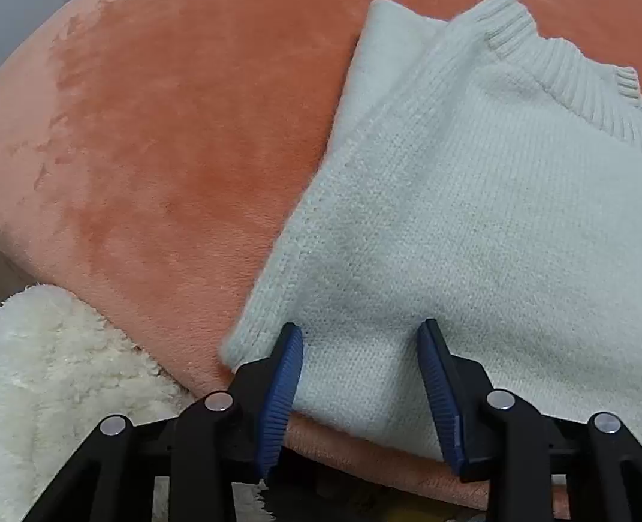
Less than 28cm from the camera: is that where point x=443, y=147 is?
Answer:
Yep
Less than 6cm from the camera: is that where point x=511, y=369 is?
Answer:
Nope
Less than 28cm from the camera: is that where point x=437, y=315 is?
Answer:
Yep
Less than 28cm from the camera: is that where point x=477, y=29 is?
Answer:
Yep
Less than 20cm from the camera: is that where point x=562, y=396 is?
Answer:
Yep
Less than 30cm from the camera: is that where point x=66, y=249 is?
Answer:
Yep
